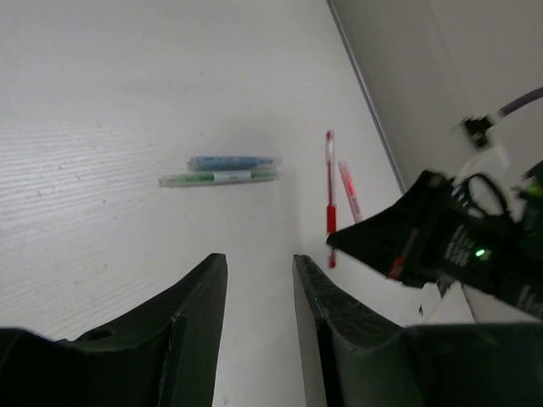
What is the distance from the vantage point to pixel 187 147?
1.206 ft

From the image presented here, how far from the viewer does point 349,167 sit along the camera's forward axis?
557mm

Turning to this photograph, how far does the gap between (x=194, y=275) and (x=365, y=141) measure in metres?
0.542

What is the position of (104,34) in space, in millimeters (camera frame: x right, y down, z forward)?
(-147, -148, 340)

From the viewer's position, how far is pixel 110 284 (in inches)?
11.10

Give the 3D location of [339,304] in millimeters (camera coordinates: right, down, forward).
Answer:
(16, 24, 91)

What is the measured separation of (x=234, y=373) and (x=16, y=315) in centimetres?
17.8

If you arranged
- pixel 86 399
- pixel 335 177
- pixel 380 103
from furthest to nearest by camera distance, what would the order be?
pixel 380 103, pixel 335 177, pixel 86 399

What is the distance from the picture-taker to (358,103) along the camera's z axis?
24.99 inches

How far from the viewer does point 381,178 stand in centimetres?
61.8

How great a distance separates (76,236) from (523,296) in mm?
323

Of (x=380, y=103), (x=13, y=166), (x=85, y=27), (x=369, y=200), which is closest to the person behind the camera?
(x=13, y=166)

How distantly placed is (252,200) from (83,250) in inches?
7.02

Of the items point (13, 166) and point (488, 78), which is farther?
point (488, 78)

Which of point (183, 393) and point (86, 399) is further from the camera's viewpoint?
point (183, 393)

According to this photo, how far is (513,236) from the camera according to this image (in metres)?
0.260

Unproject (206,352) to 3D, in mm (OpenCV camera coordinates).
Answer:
(-19, 44, 112)

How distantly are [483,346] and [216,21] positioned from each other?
1.569ft

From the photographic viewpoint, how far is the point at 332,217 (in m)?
0.418

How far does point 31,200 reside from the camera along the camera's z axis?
0.263 metres

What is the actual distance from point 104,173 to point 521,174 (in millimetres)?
601

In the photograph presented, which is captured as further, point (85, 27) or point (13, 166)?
point (85, 27)

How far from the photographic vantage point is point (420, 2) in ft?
2.083
